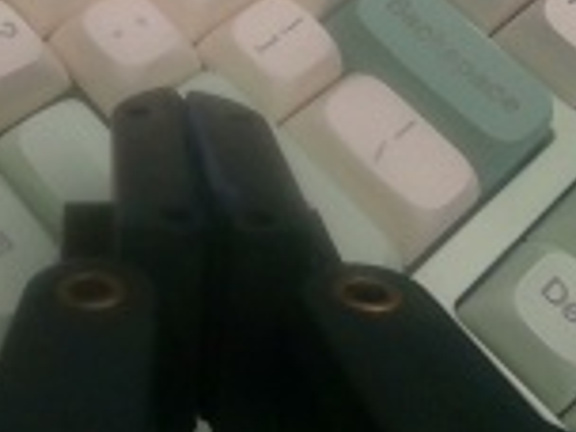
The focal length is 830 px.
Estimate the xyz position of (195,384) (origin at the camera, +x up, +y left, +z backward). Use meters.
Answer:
(-0.016, 0.009, -0.081)

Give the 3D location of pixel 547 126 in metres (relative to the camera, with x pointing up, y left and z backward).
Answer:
(0.014, -0.039, -0.139)

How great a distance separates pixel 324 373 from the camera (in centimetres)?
6.9

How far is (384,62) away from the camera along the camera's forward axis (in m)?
0.133

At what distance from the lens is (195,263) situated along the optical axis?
3.07 inches

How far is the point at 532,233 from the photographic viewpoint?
0.441 ft

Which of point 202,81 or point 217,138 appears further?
point 202,81

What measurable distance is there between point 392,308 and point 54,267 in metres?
0.029

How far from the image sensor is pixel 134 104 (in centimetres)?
9.7

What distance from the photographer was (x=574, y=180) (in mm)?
142

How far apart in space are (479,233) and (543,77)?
0.111ft

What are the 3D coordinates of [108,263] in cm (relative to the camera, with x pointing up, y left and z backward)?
(-0.4, 1.6, -7.3)

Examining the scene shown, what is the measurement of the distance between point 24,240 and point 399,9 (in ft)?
0.237

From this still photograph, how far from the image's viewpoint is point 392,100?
0.423ft

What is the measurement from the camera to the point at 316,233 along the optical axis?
0.082m

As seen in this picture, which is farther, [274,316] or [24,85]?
[24,85]

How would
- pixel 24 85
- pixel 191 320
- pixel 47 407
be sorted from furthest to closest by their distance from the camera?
1. pixel 24 85
2. pixel 191 320
3. pixel 47 407

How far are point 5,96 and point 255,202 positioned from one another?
0.154 ft

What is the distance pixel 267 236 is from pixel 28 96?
0.167ft

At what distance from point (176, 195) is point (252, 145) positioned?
1.2cm

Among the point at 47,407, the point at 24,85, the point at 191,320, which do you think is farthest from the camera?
the point at 24,85

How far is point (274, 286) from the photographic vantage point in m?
0.078
